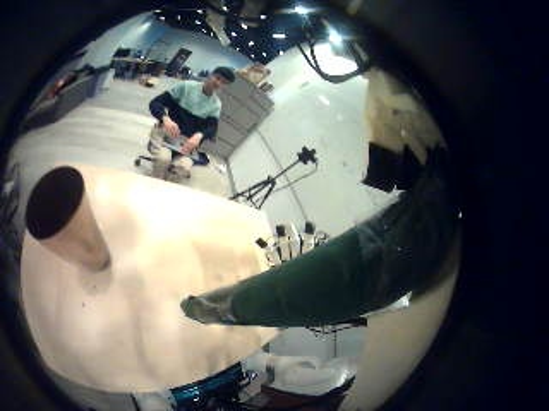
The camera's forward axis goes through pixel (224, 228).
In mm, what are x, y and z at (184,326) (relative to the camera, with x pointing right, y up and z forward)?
(-131, -306, 325)

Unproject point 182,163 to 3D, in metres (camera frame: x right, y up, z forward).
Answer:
(-0.320, 0.471, 0.845)

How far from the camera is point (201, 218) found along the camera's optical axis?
0.555 meters

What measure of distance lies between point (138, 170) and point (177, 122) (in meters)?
0.666

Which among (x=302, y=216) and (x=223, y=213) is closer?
(x=223, y=213)

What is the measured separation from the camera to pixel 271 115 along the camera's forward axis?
1.489 m

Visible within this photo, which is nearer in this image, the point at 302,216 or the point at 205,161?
the point at 302,216

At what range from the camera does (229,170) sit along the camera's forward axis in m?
2.132

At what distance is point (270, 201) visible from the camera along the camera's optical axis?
142.3 centimetres

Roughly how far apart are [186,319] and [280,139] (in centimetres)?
195.0

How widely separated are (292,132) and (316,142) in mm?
393

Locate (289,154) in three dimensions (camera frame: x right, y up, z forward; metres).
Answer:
(0.723, 0.850, 1.272)

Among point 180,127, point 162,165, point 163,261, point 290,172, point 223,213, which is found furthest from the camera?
point 290,172

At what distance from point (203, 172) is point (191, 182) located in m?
0.355

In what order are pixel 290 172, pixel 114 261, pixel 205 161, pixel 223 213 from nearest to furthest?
pixel 114 261 < pixel 223 213 < pixel 290 172 < pixel 205 161

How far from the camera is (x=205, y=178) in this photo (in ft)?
5.647

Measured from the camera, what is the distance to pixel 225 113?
4.965ft

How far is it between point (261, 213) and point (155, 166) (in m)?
0.852

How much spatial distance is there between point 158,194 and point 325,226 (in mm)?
1197

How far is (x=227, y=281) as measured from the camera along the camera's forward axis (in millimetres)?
498

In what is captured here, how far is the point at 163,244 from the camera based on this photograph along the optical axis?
40.4 cm

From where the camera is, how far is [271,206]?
139.1cm
